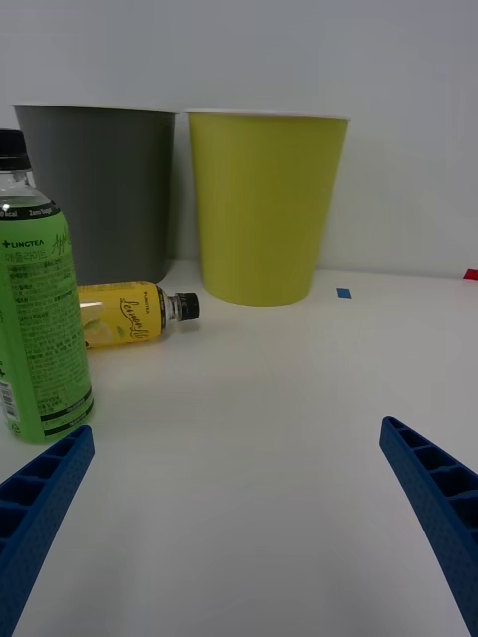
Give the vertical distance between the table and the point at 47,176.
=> 0.153 meters
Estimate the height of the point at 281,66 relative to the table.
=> 0.296 meters
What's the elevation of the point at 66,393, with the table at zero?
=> 0.042 meters
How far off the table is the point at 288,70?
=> 0.292 meters
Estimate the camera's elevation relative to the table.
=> 0.218 meters
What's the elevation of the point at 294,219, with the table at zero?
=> 0.119 meters
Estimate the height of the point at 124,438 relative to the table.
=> 0.000 meters
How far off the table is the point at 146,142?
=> 0.194 meters
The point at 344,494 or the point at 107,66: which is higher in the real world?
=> The point at 107,66
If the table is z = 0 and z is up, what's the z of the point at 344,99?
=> 0.259 meters
